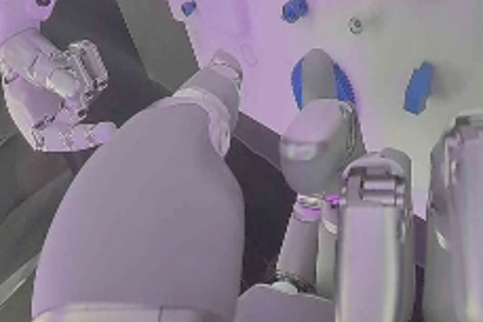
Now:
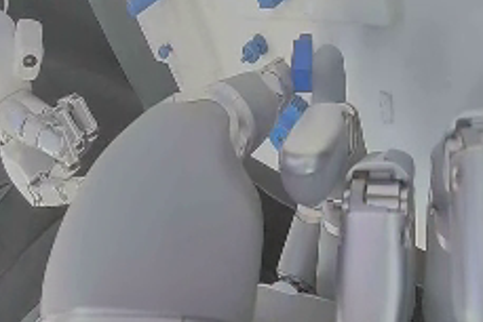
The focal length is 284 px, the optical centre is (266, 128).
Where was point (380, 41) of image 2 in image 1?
[432, 10]
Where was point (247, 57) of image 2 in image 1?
[287, 16]
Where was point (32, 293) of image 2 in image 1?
[17, 253]
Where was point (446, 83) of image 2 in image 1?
out of view
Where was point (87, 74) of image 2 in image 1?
[90, 35]
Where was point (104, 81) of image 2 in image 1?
[107, 44]
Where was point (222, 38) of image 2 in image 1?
out of view
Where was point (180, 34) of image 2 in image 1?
out of view
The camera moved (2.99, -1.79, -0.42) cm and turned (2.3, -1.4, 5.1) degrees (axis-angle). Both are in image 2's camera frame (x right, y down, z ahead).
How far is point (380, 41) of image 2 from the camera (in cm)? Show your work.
In image 1: (432, 10)
Lens distortion: too large to triangulate
Estimated depth ≈ 14.1 cm
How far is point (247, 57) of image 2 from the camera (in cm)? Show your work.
In image 1: (287, 16)
Lens distortion: too large to triangulate
Estimated depth ≈ 21.1 cm
